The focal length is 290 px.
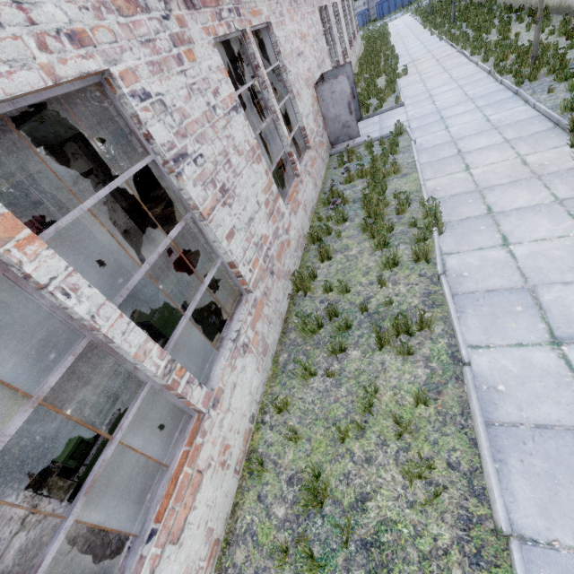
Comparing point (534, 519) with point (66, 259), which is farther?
point (66, 259)

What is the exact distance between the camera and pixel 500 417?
3193mm

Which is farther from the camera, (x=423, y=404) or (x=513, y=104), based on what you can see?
(x=513, y=104)

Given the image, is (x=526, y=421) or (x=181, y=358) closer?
(x=526, y=421)

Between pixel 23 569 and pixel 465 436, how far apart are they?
605cm

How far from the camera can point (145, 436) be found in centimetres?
386

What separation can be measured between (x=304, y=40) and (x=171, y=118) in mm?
9233

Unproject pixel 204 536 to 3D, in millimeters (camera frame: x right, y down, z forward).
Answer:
(-903, 2718, 3123)

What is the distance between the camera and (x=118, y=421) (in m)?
3.69

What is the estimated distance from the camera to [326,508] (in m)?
3.21

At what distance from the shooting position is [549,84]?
843 cm

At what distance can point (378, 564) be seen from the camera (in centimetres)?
274

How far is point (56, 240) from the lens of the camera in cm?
1507

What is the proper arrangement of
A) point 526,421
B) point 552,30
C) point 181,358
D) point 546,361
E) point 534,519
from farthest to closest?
point 552,30 → point 181,358 → point 546,361 → point 526,421 → point 534,519

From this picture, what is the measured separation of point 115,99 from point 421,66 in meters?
18.6

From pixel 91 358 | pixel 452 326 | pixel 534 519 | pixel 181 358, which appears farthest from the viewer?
pixel 91 358

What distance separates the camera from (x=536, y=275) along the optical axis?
4.25m

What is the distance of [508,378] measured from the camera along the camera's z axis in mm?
3436

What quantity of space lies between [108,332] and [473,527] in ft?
12.3

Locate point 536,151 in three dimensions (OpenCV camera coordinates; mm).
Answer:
(5565, -3027, 6395)

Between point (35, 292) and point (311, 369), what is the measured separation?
335cm

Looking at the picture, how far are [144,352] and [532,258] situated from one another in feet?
18.3

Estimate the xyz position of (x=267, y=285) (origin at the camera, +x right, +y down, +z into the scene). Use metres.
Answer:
(-0.35, -0.02, 5.18)
